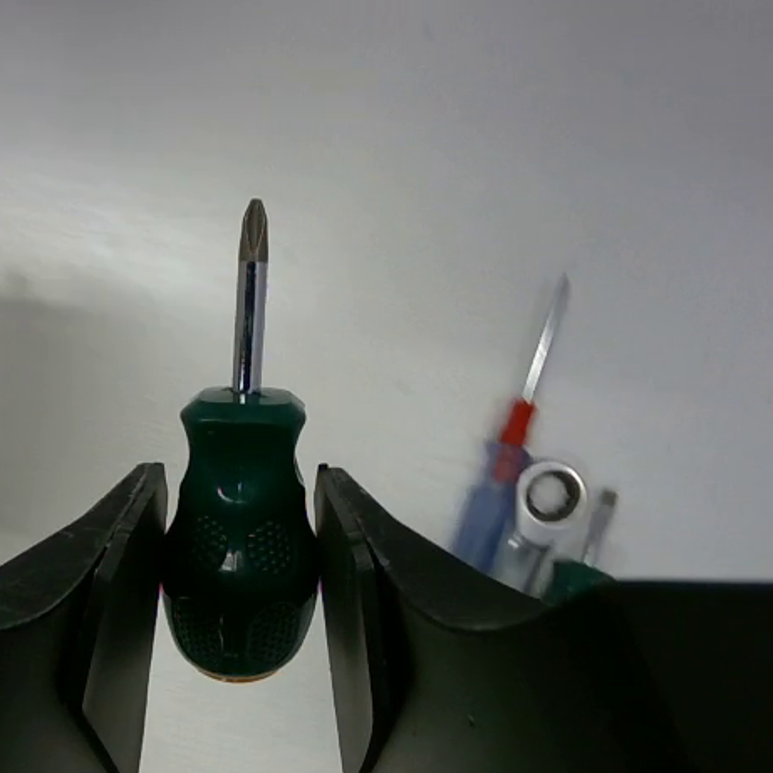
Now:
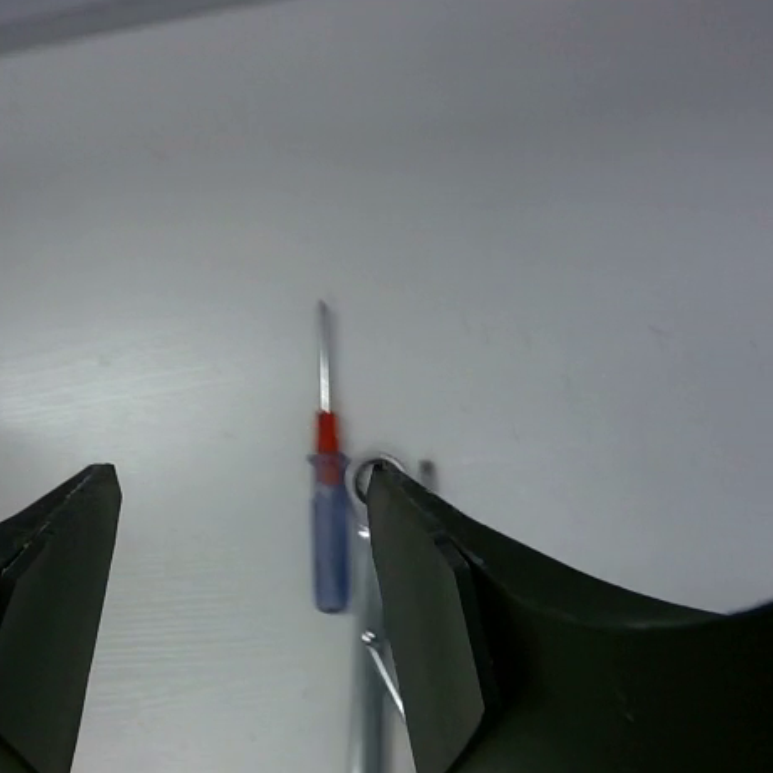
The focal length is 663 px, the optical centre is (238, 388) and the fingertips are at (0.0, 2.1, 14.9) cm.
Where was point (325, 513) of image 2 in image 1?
[484, 508]
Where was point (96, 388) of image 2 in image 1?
[271, 282]
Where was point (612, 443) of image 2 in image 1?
out of view
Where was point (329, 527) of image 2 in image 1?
[483, 523]
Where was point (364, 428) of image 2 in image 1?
[557, 432]
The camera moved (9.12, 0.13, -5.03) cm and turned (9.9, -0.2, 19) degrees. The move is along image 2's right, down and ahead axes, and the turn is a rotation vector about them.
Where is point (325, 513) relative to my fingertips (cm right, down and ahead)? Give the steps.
In image 1: (484, 508)
Lens distortion: small
With the camera's turn undone = (484, 508) rotated by (-9.9, 0.2, -19) degrees = (541, 537)
Parallax in x = 541 - 325 = 216 px
Pixels from centre = 541 - 238 = 303 px
Depth = (focal length · move right - pixels from centre · move ahead) / parallax = (663 · 9.12 - 303 · (-5.03)) / 216 = (6046.56 - (-1524.09)) / 216 = 7570.65 / 216 = 35.0 cm
Right of the camera = (x - centre x) · depth / focal length = (325 - 238) · 35.0 / 663 = 4.6 cm
Down from the camera = (y - centre y) · depth / focal length = (513 - 388) · 35.0 / 663 = 6.6 cm
From the fingertips = (right, down, depth) - fingertips = (4.6, 6.6, 35.0) - (0.0, 2.1, 14.9) = (4.6, 4.5, 20.1) cm
Would closing now pinch that exact spot? no
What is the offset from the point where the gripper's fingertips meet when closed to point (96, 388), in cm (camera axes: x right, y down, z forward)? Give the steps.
In image 1: (271, 282)
Lens distortion: small
With the camera's turn undone = (271, 282) rotated by (-9.9, 0.2, -19) degrees = (256, 390)
Parallax in x = 256 - 96 = 160 px
Pixels from centre = 256 - 238 = 18 px
Depth = (focal length · move right - pixels from centre · move ahead) / parallax = (663 · 9.12 - 18 · (-5.03)) / 160 = (6046.56 - (-90.54)) / 160 = 6137.1 / 160 = 38.4 cm
Right of the camera = (x - centre x) · depth / focal length = (96 - 238) · 38.4 / 663 = -8.2 cm
Down from the camera = (y - centre y) · depth / focal length = (388 - 388) · 38.4 / 663 = 0.0 cm
From the fingertips = (right, down, depth) - fingertips = (-8.2, 0.0, 38.4) - (0.0, 2.1, 14.9) = (-8.2, -2.1, 23.5) cm
Would closing now pinch that exact spot? no
